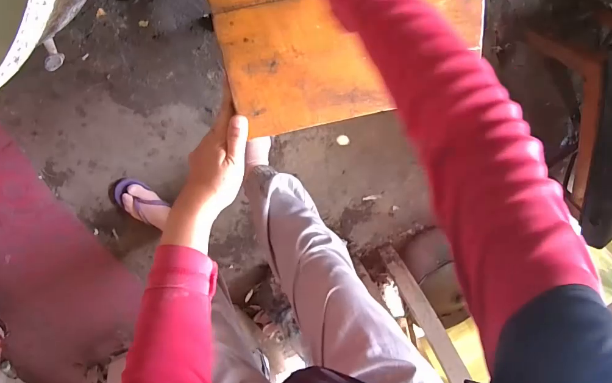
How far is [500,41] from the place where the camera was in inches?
35.75

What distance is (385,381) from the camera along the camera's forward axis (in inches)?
17.00

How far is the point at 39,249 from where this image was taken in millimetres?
845

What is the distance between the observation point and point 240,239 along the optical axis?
1082 millimetres

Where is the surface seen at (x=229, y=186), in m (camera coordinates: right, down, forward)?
(-0.080, -0.006, 0.390)

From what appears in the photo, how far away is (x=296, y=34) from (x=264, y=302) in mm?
940

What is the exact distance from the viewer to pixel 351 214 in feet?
3.749

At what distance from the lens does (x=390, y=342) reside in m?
0.486

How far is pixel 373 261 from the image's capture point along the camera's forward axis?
1.270 m

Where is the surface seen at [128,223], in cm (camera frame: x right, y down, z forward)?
(-46.0, 8.0, 89.6)

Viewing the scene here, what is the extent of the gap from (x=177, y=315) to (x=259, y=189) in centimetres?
48.9

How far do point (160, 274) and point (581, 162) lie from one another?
3.522 feet

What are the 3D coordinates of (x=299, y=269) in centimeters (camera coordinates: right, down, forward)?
(-1.0, 12.7, 60.6)

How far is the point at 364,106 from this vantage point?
0.416 meters

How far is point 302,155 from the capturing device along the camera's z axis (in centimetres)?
98.3

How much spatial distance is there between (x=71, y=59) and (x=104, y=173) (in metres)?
0.294

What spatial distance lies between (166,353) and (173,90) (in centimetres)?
62.7
